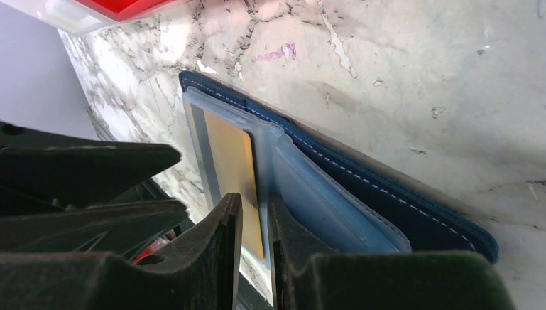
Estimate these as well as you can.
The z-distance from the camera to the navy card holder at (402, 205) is 8.7 cm.
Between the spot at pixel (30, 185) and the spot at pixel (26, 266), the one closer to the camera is the spot at pixel (26, 266).
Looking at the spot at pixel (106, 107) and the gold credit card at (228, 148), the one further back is the spot at pixel (106, 107).
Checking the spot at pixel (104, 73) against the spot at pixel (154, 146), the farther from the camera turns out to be the spot at pixel (104, 73).
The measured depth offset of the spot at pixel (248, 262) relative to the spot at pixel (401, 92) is 15.0 cm.
